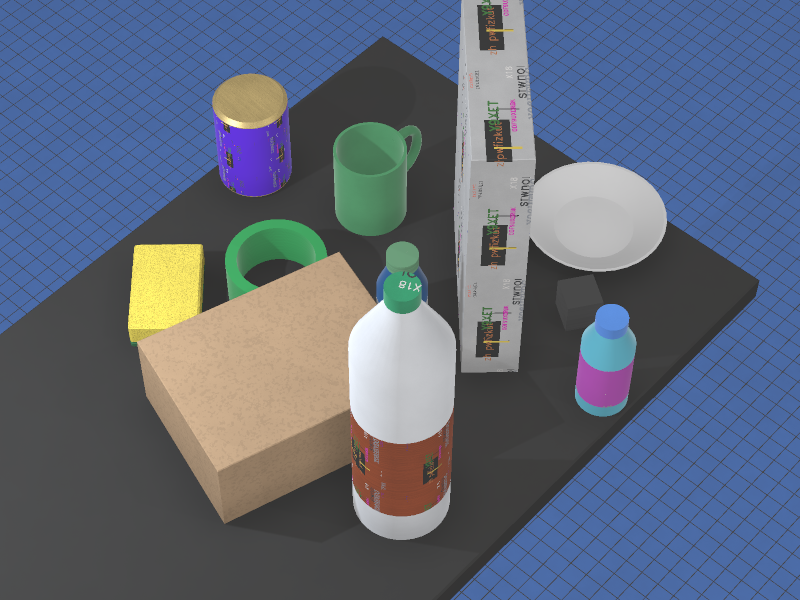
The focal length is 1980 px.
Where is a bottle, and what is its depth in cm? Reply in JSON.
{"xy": [401, 412], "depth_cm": 160.8}
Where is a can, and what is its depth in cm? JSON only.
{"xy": [252, 134], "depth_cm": 193.3}
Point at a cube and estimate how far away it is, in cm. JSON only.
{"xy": [578, 301], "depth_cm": 188.7}
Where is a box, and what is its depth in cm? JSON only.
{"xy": [492, 183], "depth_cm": 166.3}
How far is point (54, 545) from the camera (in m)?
1.763
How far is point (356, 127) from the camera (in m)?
1.952
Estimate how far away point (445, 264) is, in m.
1.960
